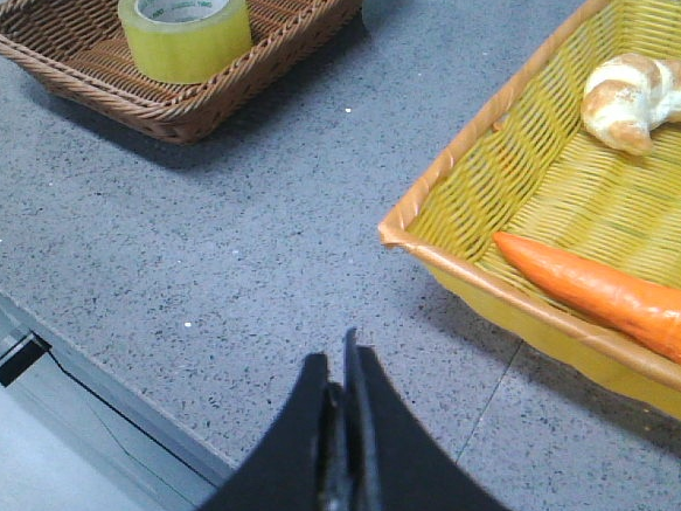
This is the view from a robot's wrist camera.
Q1. What's the depth of the croissant at [638, 96] in this frame? No need to be exact.
A1. 42 cm

Q2. What's the depth of the carrot at [615, 299] in this frame? No need to be exact.
A2. 31 cm

Q3. What's the depth of the tape at [185, 26] in this frame? No need to be exact.
A3. 47 cm

Q4. What's the depth of point [195, 119] in this frame? No need to be exact.
A4. 42 cm

